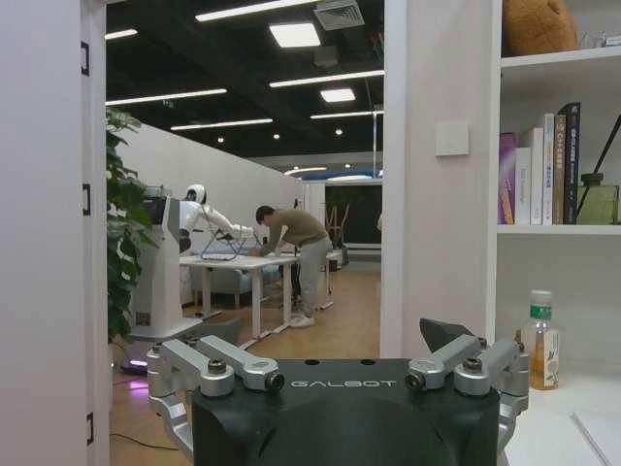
1. Compare the depth of point (240, 282) and point (139, 201); which is closer to the camera?
point (139, 201)
2. Give the depth of point (213, 75) relative to the camera.
6.12 metres
3. Tell me the distance between the camera and point (207, 156).
5.14 metres
